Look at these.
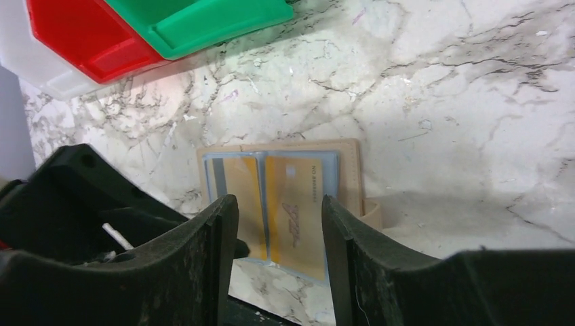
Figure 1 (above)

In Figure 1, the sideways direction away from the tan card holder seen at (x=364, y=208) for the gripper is left.
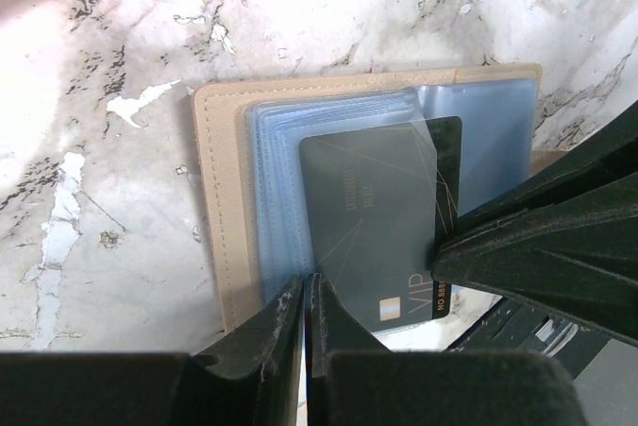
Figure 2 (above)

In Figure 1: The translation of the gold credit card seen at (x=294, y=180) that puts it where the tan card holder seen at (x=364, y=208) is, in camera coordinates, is 1.8 inches right, 0.7 inches down and 1.0 inches back.
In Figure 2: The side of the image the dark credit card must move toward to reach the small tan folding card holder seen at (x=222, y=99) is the left.
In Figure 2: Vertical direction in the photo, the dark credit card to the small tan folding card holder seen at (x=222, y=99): up.
